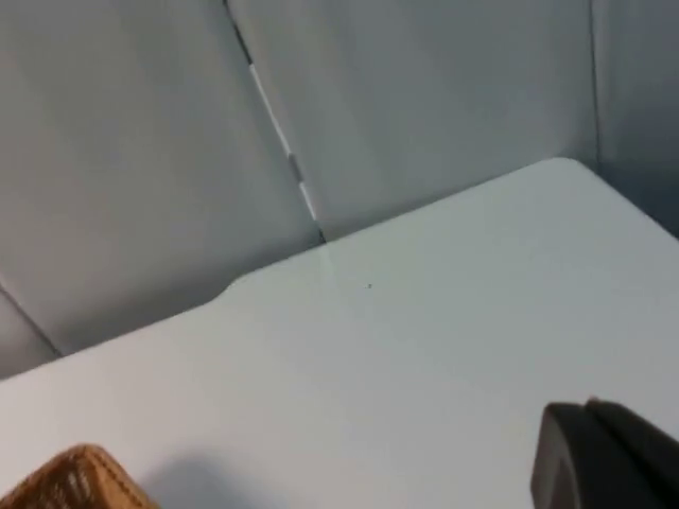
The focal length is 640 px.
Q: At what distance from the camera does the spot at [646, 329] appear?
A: 25 inches
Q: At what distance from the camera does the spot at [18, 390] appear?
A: 32 inches
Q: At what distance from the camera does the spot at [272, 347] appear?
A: 29 inches
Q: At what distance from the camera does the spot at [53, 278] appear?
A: 33 inches
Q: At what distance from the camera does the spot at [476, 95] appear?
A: 32 inches
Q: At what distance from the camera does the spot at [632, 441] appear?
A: 4 inches
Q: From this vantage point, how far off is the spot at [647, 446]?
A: 4 inches
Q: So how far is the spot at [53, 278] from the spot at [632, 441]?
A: 34 inches
